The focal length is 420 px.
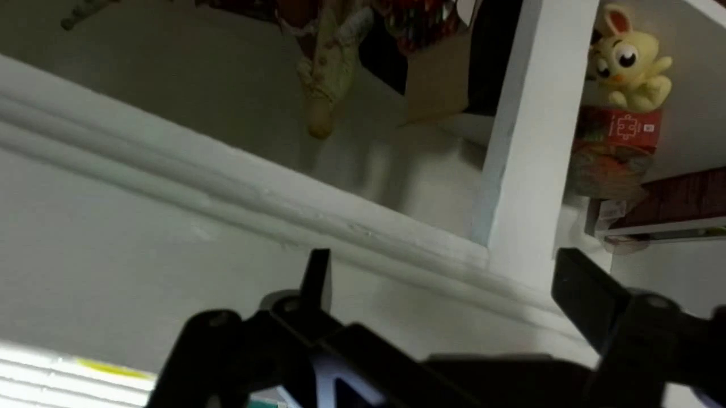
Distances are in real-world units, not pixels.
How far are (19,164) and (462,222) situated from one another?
25.40 inches

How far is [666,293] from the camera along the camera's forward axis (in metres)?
0.733

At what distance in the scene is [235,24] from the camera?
2.045 ft

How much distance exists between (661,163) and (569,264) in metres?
0.640

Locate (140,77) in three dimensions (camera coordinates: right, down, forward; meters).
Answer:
(-0.320, -0.183, 0.589)

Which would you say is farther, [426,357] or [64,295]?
[426,357]

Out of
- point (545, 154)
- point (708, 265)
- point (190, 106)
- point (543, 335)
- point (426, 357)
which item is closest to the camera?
point (426, 357)

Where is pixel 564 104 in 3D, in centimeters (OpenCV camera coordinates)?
(13.0, -6.8, 27.4)

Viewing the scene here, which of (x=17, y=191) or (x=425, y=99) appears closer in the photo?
(x=17, y=191)

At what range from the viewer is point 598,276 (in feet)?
0.430

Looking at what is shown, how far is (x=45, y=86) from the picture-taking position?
0.600 ft

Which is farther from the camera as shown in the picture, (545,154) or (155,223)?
(545,154)

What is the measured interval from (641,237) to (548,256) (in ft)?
2.039

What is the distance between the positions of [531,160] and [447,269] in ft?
0.318

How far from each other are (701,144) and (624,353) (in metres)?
0.641

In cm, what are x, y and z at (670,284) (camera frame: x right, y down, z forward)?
(53.3, 13.5, 73.0)

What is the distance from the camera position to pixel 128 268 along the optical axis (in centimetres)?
16.0

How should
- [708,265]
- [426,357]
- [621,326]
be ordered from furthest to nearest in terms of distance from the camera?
[708,265] > [426,357] > [621,326]

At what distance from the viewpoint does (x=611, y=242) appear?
80.3 centimetres

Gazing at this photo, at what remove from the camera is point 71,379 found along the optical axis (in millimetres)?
535

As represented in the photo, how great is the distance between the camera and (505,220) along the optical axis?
0.817 ft

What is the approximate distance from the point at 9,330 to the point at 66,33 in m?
0.579

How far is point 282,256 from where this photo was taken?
18.0cm
